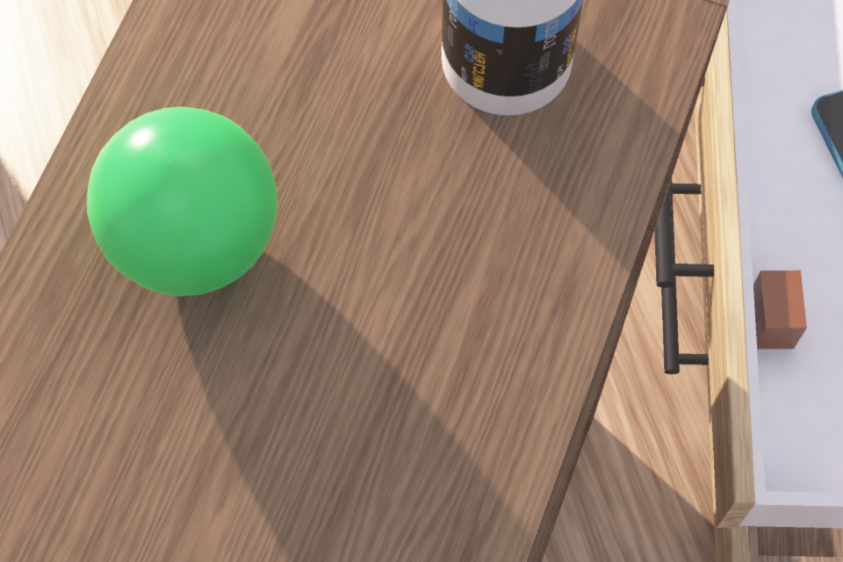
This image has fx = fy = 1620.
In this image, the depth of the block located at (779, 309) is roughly 977 millimetres.
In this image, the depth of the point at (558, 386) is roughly 585 millimetres.
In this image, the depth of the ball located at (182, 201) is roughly 543 millimetres.
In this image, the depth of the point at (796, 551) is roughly 1122 millimetres.
